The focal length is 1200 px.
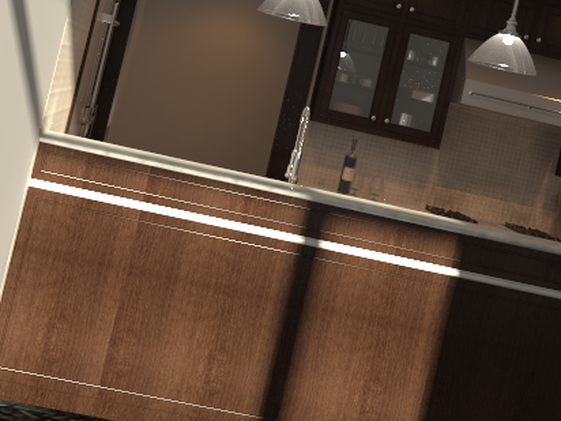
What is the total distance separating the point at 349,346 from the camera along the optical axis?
5.19 m

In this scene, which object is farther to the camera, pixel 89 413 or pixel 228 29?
pixel 228 29

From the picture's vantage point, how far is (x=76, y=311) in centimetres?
507

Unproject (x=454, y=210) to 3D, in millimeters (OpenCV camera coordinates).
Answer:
(1228, 0, 8545)

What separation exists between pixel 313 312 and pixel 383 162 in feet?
11.3

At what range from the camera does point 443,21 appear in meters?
8.08

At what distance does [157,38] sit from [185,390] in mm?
7030

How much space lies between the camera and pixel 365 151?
8.44 meters

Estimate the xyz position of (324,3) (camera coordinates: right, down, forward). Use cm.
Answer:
(31, -144, 829)

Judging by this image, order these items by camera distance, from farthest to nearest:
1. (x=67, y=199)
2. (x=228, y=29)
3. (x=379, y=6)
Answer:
(x=228, y=29), (x=379, y=6), (x=67, y=199)

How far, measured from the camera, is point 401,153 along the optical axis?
27.8 feet

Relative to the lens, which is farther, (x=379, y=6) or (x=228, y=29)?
(x=228, y=29)

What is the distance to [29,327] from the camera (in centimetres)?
507

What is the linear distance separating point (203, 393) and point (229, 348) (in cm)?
21

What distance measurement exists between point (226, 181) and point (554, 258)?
145 cm

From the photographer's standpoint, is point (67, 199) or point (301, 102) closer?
point (67, 199)

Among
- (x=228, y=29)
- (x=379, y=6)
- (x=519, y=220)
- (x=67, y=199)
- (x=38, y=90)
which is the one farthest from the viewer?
(x=228, y=29)

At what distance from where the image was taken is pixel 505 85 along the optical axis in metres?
7.89

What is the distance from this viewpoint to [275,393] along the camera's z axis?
519 cm

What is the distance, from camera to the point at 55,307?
506 cm

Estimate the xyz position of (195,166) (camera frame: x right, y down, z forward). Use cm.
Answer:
(-35, -18, 508)

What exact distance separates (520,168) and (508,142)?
0.21m

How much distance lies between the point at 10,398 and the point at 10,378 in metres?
0.13
